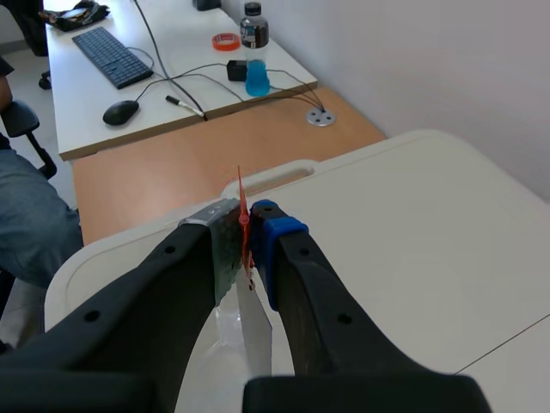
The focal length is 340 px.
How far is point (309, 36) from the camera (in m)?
0.978
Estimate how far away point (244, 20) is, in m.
0.794
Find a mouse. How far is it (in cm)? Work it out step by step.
Position in the image: (121, 113)
Endpoints: (108, 124), (132, 100)
Size in pixels = √((132 − 108)² + (124 − 100)²) = 34 px
Real size ≈ 9.0 cm
Distance = focal length × real size ÷ size in pixels = 340 × 9.0 ÷ 34 = 90.0 cm
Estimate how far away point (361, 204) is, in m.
0.396
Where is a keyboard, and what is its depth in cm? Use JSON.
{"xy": [113, 53], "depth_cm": 106.8}
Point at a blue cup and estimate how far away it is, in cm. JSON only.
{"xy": [256, 79], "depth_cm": 91.9}
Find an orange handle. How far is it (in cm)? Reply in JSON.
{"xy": [242, 225], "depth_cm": 12.5}
